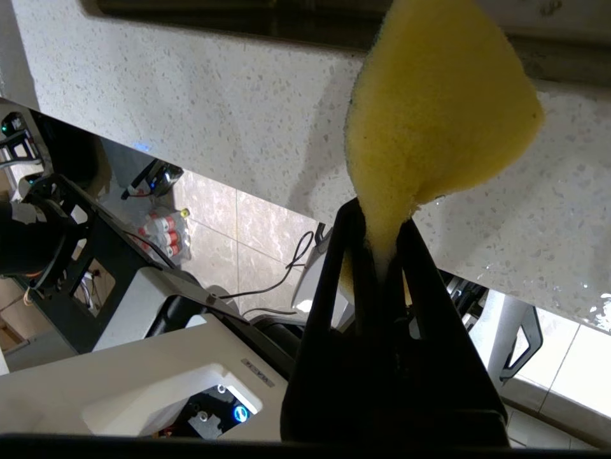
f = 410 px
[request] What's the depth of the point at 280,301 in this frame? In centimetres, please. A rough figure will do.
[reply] 171 cm
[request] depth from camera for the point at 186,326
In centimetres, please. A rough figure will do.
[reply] 45 cm
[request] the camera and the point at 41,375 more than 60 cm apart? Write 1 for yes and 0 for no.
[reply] 0
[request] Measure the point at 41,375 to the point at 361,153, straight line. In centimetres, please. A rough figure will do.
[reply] 27 cm
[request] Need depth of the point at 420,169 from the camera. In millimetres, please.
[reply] 96 mm
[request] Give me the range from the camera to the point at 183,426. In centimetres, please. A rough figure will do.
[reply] 47 cm
